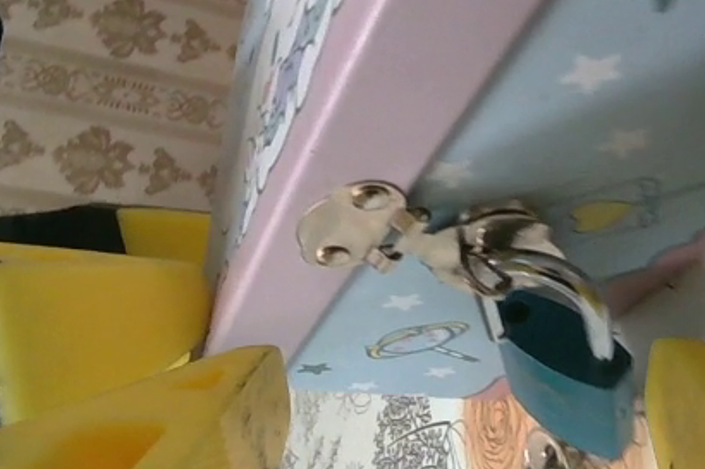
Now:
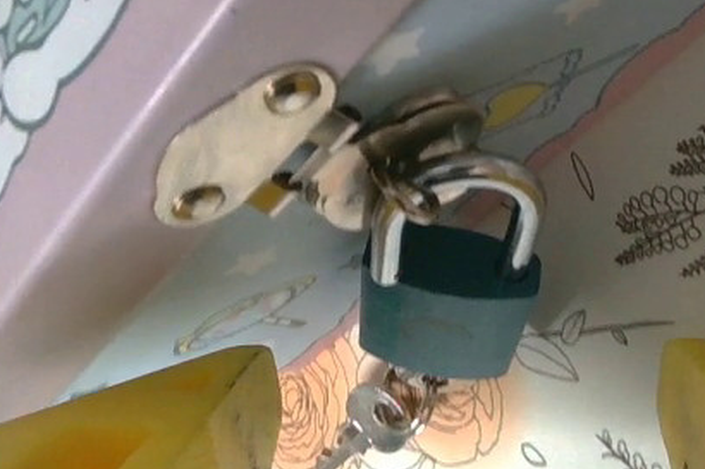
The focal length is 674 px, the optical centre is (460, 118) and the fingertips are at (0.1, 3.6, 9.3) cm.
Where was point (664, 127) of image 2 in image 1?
out of view
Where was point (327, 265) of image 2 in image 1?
[475, 317]
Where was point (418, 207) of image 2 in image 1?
[495, 286]
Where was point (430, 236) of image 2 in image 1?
[545, 311]
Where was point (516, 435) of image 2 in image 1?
out of view
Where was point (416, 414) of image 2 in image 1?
[569, 465]
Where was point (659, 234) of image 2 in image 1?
out of view
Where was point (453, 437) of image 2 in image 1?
out of view
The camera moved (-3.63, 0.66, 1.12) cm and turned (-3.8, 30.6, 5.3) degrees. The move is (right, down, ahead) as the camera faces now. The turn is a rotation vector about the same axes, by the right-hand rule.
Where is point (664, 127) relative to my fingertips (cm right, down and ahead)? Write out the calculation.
Same point in image 1: out of view, so can't triangulate
Estimated depth ≈ 10.3 cm
Right of the camera = (x - centre x) * depth / focal length = (664 - 460) * 10.3 / 674 = 3.1 cm
Down from the camera = (y - centre y) * depth / focal length = (127 - 118) * 10.3 / 674 = 0.1 cm
Offset = (right, down, depth) - fingertips = (3.1, 0.1, 10.3) - (0.1, 3.6, 9.3) = (3.0, -3.5, 1.0) cm
Is that point where the fingertips would close? no
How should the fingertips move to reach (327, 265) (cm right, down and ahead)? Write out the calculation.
Same point in image 1: (475, 317)
Lens distortion: small
Corrected for the turn = (475, 317) rotated by (3.8, -30.6, -5.3) degrees = (106, 308)
Shift in x = 106 - 327 = -221 px
Pixels from centre = 106 - 460 = -354 px
Depth = (focal length * move right - pixels from centre * move ahead) / shift = (674 * (-3.63) - (-354) * 1.12) / (-221) = (-2446.62 - (-396.48)) / (-221) = -2050.14 / (-221) = 9.3 cm
Right of the camera = (x - centre x) * depth / focal length = (327 - 460) * 9.3 / 674 = -1.8 cm
Down from the camera = (y - centre y) * depth / focal length = (265 - 118) * 9.3 / 674 = 2.0 cm
Offset = (right, down, depth) - fingertips = (-1.8, 2.0, 9.3) - (0.1, 3.6, 9.3) = (-1.9, -1.6, 0.0) cm
Is that point where the fingertips would close? maybe
